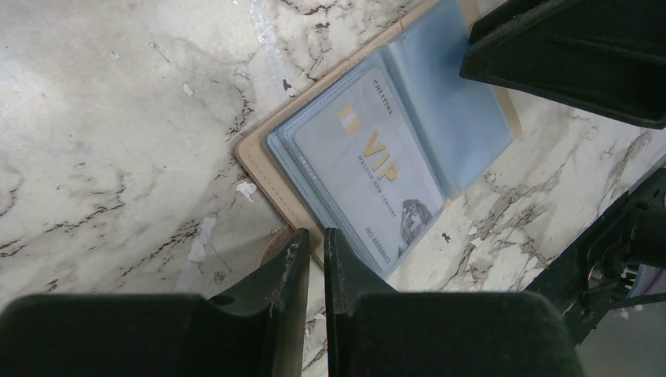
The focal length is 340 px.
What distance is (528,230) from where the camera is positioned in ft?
0.870

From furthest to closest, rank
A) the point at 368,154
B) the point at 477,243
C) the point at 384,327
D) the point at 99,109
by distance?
the point at 477,243 → the point at 368,154 → the point at 99,109 → the point at 384,327

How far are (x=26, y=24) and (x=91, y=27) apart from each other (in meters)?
0.015

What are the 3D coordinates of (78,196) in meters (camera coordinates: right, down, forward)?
(-0.085, 0.001, 0.111)

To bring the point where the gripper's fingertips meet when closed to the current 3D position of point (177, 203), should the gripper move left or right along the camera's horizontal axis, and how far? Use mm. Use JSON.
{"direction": "left", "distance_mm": 53}

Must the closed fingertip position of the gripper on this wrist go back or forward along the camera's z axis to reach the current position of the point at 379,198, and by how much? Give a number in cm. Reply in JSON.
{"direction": "forward", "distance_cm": 1.9}

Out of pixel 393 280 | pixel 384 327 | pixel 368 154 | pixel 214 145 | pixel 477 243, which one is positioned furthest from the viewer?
pixel 477 243

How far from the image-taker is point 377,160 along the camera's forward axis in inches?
6.49

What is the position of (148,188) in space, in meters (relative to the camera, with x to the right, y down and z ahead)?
(-0.068, -0.001, 0.122)

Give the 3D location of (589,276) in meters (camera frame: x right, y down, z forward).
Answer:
(0.242, 0.080, 0.322)

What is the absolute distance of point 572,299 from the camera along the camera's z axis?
0.324 meters

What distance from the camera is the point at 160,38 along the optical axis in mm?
116

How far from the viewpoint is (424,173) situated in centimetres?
18.2

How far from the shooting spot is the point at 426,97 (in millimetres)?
176

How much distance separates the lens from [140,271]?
12.5 cm

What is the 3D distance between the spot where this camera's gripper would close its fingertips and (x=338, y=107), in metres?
0.057

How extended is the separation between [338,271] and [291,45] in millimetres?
97

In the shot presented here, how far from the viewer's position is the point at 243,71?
132 mm

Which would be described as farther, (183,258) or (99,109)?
(183,258)

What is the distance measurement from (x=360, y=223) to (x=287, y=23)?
93 millimetres

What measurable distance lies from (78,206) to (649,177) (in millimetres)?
519

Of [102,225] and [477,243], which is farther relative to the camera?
[477,243]

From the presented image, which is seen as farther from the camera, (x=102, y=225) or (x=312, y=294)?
(x=312, y=294)

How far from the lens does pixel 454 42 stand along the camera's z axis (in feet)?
0.595

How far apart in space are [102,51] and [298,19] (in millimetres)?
72

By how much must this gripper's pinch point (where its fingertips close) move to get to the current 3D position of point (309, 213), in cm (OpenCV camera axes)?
(-0.5, -0.9, 0.6)

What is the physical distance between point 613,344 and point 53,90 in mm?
552
